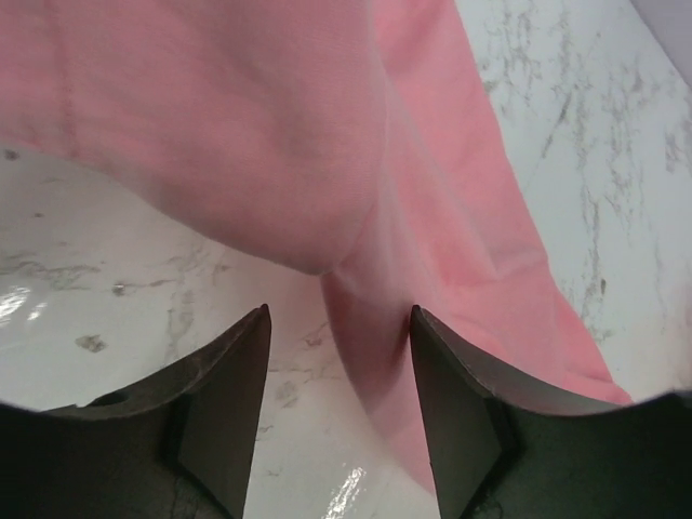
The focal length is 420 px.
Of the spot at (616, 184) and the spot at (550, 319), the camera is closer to the spot at (550, 319).
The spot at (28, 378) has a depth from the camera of 7 inches.
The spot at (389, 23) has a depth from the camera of 11 inches.
